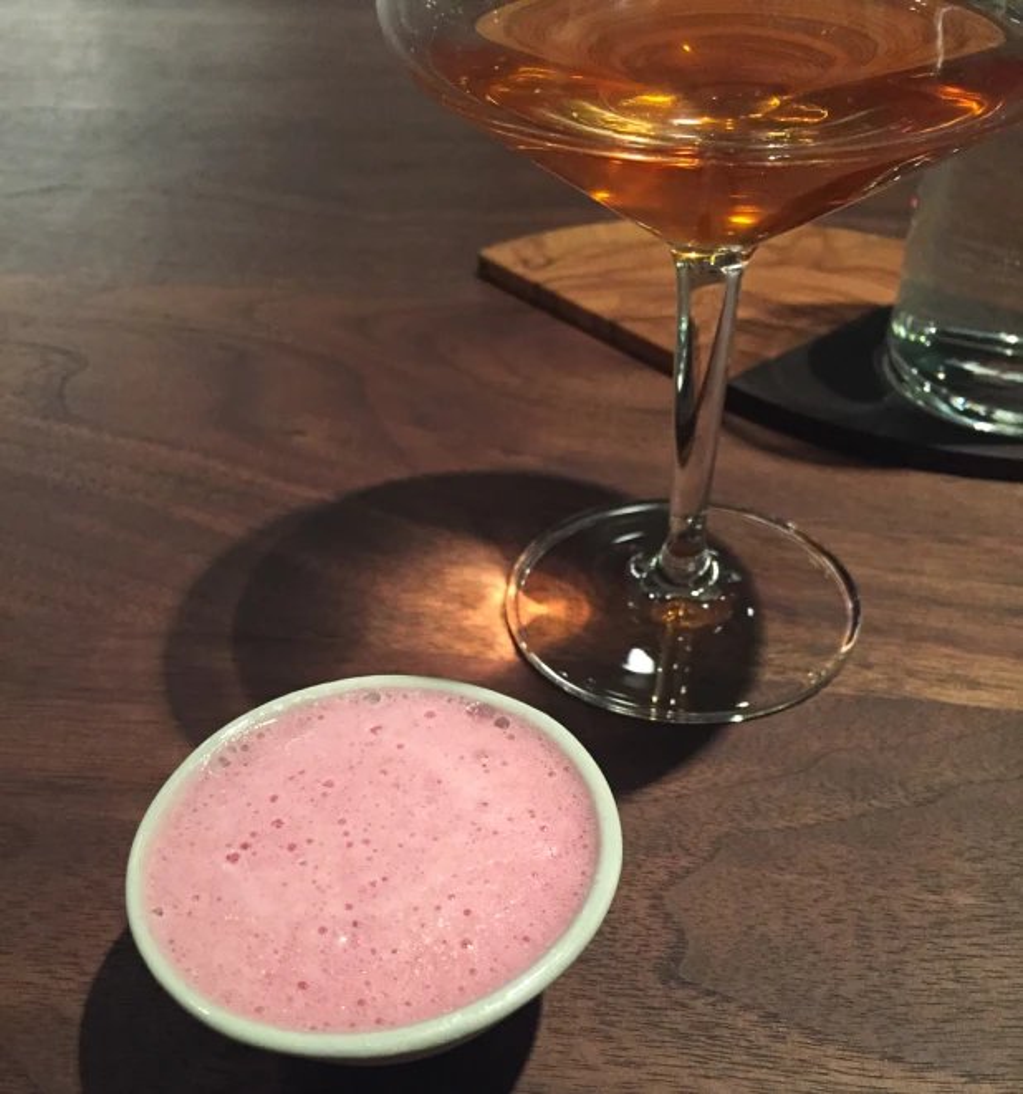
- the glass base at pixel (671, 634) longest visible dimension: 0.071 metres
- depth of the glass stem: 0.381 metres
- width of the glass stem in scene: 0.009 metres
